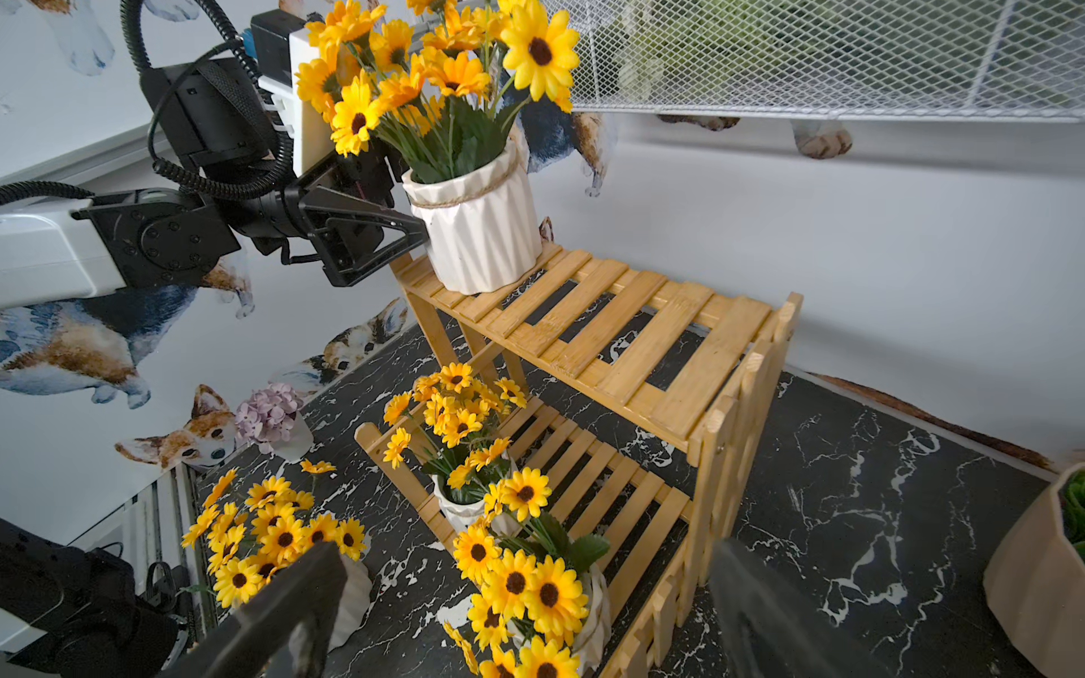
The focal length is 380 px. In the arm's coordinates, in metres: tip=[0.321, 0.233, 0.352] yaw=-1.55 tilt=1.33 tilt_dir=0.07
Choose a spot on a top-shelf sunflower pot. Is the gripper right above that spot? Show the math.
Top-shelf sunflower pot: pixel (446, 123)
Spot straight below the gripper: below the image
Gap right in the image ≈ -0.040 m
Gap up in the image ≈ 0.217 m
Image right, in the arm's axes = (cos(yaw), sin(yaw)) = (cos(-1.55), sin(-1.55)) = (0.021, -1.000)
Image up, in the arm's axes = (-sin(yaw), cos(yaw)) = (1.000, 0.021)
Move = gap right · image right + gap up · image up = -0.040 · (0.021, -1.000) + 0.217 · (1.000, 0.021) = (0.216, 0.045) m
New position = tip + move = (0.321, 0.233) + (0.216, 0.045) = (0.537, 0.278) m
Distance to move = √(0.216² + 0.045²) = 0.221 m
Lined up (within 0.02 m)? 0.221 ≥ 0.02, so no
